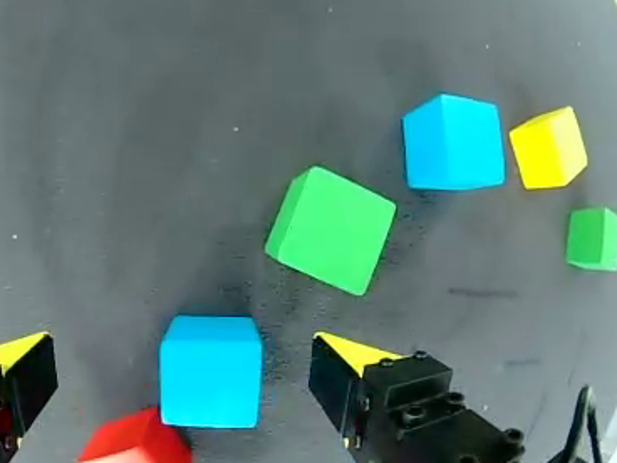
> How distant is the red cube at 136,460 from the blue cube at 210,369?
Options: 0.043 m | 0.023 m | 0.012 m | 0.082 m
0.043 m
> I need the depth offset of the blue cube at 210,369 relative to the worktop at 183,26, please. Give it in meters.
-0.024 m
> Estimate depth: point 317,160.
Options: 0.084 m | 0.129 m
0.129 m
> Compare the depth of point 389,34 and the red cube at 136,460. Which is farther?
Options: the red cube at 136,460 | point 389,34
point 389,34
